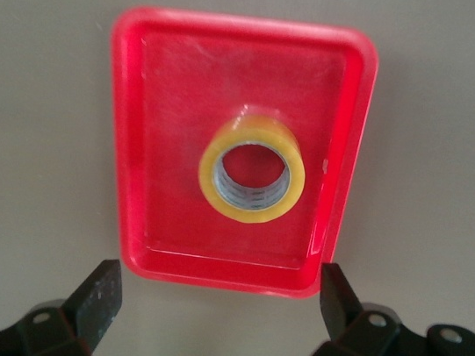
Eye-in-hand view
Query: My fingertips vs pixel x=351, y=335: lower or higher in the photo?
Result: Higher
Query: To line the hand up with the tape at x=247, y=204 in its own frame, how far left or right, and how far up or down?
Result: Right 1.4 cm, then down 3.2 cm
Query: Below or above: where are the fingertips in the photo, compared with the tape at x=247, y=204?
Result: Below
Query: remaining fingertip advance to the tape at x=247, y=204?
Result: Approximately 22.1 cm
